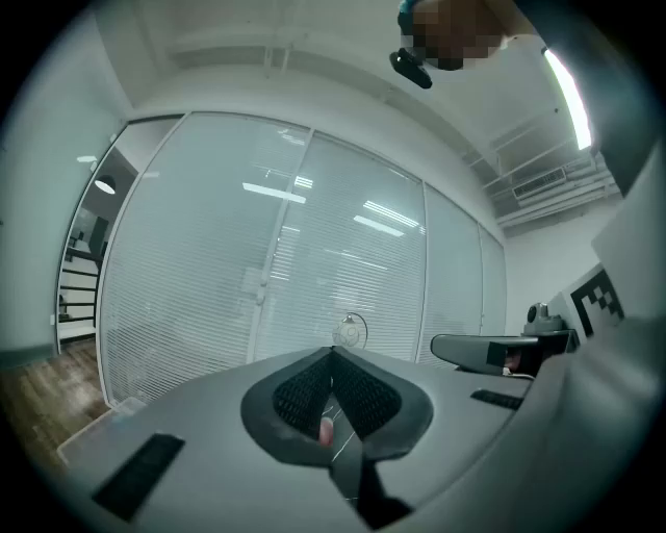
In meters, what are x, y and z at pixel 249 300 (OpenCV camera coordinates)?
(-0.423, 0.170, 0.721)

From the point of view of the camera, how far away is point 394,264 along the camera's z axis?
1.016 metres

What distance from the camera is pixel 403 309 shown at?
0.982 metres

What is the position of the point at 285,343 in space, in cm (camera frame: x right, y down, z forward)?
(-24.9, 39.6, 74.4)

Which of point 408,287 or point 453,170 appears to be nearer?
point 408,287

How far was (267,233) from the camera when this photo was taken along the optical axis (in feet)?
2.623

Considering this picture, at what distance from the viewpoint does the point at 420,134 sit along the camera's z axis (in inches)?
59.02

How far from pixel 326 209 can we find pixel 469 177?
94.76 inches

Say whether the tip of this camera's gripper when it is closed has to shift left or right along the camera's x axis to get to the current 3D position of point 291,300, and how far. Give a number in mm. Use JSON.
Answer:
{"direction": "left", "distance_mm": 227}

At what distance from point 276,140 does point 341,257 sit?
96.5cm

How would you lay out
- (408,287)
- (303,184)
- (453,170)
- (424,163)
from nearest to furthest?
(303,184) < (408,287) < (424,163) < (453,170)

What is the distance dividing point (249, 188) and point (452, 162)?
243.5 centimetres

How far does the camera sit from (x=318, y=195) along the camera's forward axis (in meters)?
0.934

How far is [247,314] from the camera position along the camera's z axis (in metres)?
0.707

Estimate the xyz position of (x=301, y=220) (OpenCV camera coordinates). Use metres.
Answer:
(-0.188, -0.266, 0.873)

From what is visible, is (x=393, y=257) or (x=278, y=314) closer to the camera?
(x=278, y=314)

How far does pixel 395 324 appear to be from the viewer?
3.113 feet

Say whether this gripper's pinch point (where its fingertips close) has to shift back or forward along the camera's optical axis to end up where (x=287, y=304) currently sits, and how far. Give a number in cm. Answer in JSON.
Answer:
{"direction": "forward", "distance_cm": 67.0}

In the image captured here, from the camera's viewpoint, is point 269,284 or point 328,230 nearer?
point 269,284

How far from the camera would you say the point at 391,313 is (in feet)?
3.120

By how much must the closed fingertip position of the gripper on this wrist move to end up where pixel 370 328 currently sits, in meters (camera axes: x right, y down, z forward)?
(0.214, 0.321, 0.784)

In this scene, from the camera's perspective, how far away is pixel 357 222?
0.983m

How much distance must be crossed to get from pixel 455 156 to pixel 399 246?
82.24 inches

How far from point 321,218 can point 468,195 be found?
204.7 centimetres

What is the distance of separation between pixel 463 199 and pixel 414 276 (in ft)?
4.550

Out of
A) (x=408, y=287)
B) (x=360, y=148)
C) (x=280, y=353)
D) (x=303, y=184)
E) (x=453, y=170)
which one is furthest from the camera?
(x=453, y=170)

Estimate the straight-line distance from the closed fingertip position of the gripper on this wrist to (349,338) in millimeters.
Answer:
599
